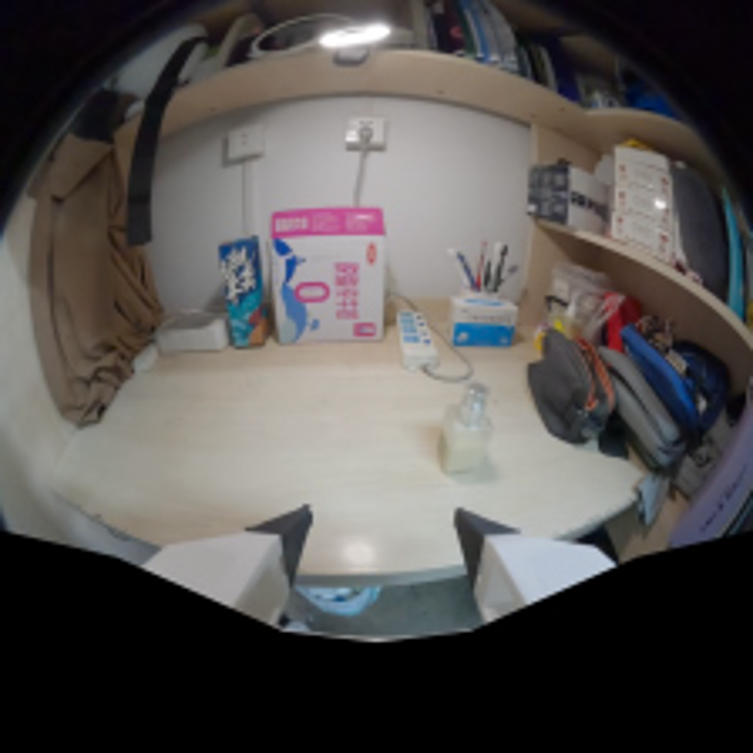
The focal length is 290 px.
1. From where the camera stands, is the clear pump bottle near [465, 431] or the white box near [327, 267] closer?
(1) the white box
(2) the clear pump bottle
(2) the clear pump bottle
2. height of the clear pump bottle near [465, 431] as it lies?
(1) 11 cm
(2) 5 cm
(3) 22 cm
(1) 11 cm
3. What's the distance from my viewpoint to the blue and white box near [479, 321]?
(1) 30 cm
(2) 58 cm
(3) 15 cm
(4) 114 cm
(2) 58 cm
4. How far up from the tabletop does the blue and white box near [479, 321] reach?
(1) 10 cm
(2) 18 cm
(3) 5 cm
(1) 10 cm
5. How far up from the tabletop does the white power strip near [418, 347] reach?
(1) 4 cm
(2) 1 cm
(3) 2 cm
(1) 4 cm
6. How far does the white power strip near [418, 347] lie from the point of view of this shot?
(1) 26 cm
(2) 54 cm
(2) 54 cm
